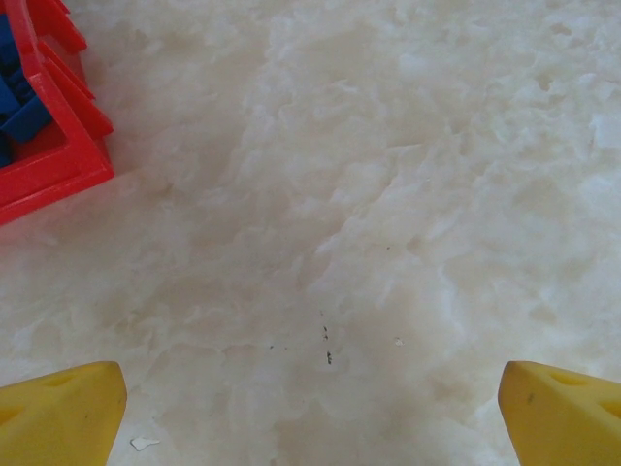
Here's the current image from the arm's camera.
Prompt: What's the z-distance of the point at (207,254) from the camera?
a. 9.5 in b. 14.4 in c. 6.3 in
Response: a. 9.5 in

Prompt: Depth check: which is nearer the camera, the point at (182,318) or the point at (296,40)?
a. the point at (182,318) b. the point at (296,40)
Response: a. the point at (182,318)

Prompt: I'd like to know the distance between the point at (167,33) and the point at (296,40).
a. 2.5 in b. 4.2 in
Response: b. 4.2 in

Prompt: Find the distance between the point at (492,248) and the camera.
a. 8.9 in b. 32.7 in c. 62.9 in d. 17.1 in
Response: a. 8.9 in

